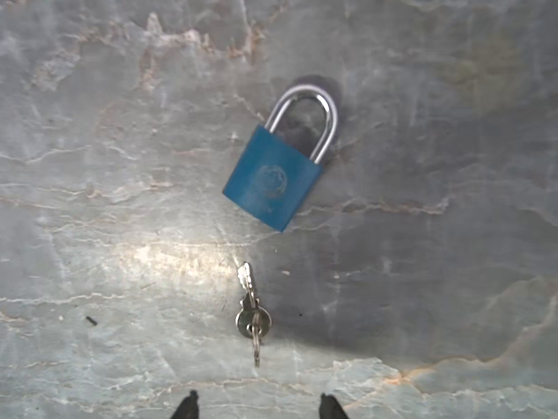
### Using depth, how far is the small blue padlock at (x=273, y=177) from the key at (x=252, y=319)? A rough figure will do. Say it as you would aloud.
Six centimetres

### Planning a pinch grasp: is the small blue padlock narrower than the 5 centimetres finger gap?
Yes

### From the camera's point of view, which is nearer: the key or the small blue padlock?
The small blue padlock

